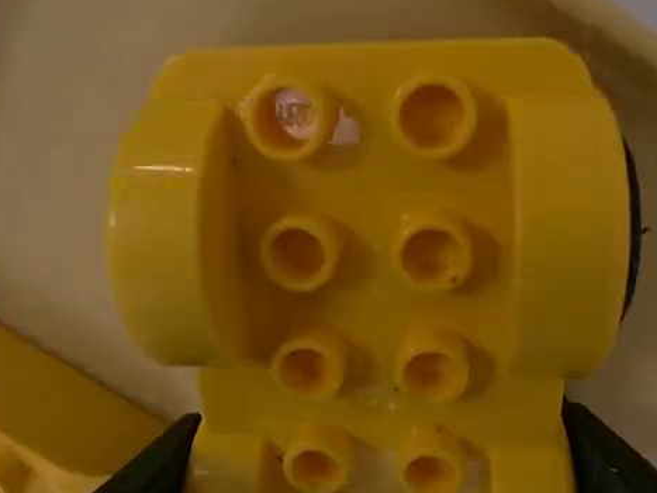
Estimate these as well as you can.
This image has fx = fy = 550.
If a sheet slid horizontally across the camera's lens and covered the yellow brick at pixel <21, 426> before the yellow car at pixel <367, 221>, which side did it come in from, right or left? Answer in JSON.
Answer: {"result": "left"}
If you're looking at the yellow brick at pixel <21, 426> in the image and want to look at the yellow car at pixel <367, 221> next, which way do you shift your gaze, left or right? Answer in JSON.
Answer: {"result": "right"}
